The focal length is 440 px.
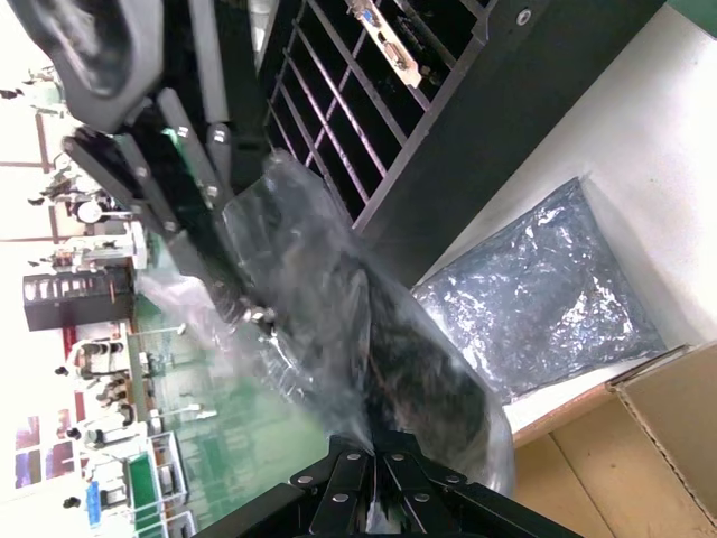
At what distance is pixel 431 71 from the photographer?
0.366 meters

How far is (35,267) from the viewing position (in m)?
6.130

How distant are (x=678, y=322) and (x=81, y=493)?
7.214m

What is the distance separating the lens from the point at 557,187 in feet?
1.319

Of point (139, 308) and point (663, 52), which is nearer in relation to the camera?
point (663, 52)

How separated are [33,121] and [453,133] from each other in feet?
22.594

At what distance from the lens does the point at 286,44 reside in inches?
23.03

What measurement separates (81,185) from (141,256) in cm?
117.6

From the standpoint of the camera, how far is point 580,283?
38.5cm

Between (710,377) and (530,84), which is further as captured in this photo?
(530,84)

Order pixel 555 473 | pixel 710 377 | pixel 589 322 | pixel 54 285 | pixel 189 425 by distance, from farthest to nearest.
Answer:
pixel 54 285 > pixel 189 425 > pixel 555 473 > pixel 589 322 > pixel 710 377

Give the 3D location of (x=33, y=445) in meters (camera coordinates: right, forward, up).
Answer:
(-4.305, 5.803, -2.386)

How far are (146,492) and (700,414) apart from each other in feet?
21.176

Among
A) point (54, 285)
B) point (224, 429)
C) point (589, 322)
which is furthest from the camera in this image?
point (54, 285)

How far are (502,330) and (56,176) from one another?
6140 millimetres

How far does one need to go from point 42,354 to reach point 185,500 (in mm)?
2942

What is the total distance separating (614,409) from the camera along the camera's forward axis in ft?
1.253

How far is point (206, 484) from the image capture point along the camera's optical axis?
195.62 inches

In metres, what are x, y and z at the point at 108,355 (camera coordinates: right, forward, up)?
(-2.431, 4.285, -0.875)

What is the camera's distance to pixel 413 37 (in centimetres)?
36.8

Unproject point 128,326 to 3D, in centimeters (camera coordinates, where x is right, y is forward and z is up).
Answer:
(-348.3, 669.9, -91.8)

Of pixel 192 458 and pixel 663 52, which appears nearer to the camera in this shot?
pixel 663 52

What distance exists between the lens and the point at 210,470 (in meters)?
4.845
